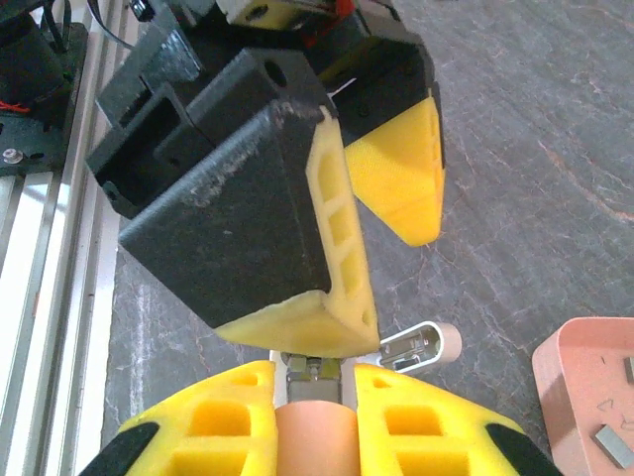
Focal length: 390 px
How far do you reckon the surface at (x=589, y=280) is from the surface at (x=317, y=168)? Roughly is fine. 0.31 meters
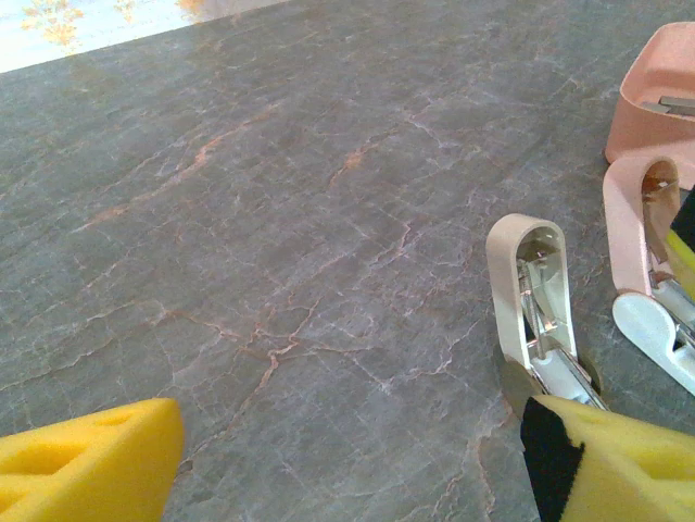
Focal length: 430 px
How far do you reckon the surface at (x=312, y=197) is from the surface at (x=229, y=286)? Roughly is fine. 0.08 meters
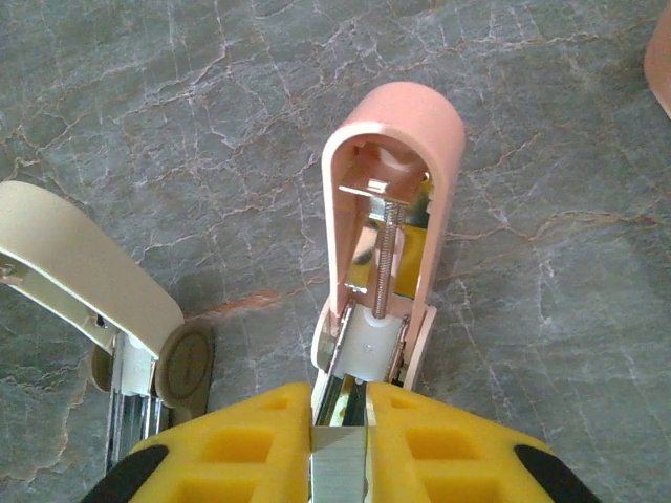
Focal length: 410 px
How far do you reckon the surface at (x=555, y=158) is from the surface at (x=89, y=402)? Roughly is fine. 0.18 meters
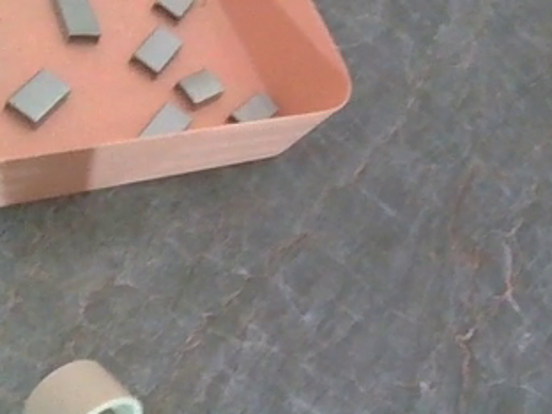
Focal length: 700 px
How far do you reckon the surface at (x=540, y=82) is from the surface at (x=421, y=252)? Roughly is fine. 0.20 meters
